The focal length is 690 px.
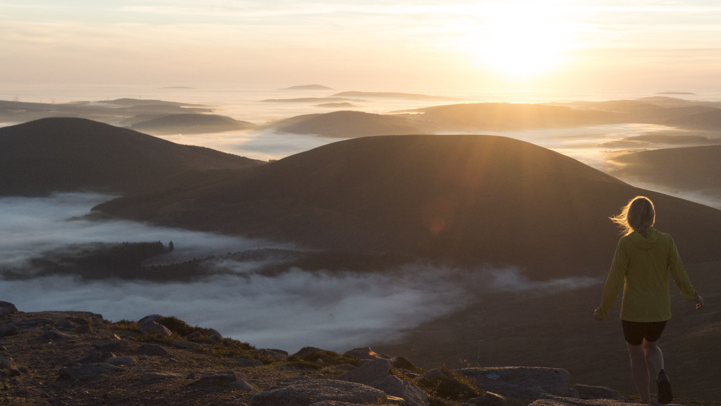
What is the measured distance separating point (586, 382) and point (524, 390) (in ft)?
131

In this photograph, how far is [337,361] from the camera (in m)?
17.1

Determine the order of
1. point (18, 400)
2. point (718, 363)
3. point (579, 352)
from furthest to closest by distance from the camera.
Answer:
point (579, 352) > point (718, 363) > point (18, 400)

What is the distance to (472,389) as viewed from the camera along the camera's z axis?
12636 mm

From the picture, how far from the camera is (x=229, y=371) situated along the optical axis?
40.0 feet

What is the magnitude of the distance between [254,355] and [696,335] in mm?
47394

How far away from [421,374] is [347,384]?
17.9ft

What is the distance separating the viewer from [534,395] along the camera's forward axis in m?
14.1

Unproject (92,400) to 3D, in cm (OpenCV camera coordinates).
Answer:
(-431, 321, 1166)

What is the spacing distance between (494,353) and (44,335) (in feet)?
192

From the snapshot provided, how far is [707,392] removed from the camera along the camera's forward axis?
132 ft

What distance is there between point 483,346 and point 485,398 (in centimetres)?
6522

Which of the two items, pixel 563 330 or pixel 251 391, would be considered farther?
pixel 563 330

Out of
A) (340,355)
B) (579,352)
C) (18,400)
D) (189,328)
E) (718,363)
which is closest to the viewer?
(18,400)

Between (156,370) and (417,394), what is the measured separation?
6.14 metres

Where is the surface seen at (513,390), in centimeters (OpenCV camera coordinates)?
(330, 405, 1448)

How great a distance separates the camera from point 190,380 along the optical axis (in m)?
12.2

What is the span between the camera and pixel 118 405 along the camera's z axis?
1132 centimetres

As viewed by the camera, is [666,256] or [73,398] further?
[73,398]

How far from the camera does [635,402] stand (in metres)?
14.2

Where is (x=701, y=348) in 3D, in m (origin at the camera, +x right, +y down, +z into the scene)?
(25.92, 11.10, 49.78)

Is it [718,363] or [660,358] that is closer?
[660,358]

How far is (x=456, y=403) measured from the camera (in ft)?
36.9
